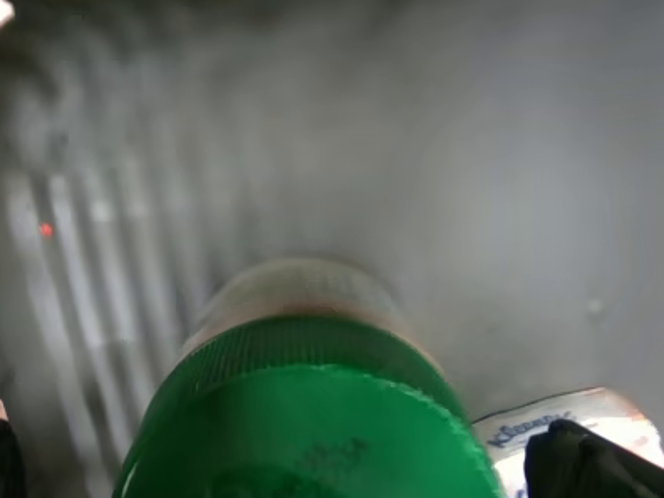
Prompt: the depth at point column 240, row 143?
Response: 158 millimetres from the camera.

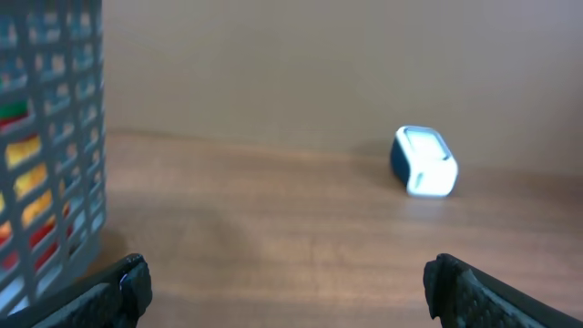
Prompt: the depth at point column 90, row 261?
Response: 308 millimetres from the camera.

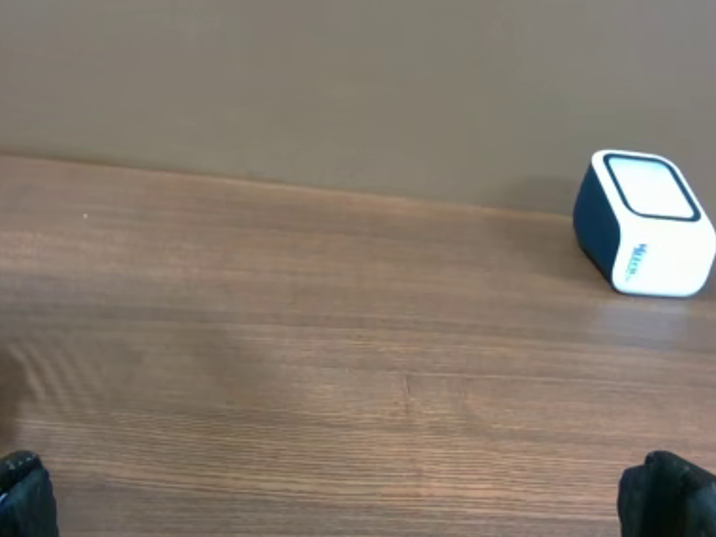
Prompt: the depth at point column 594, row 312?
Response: 489 millimetres from the camera.

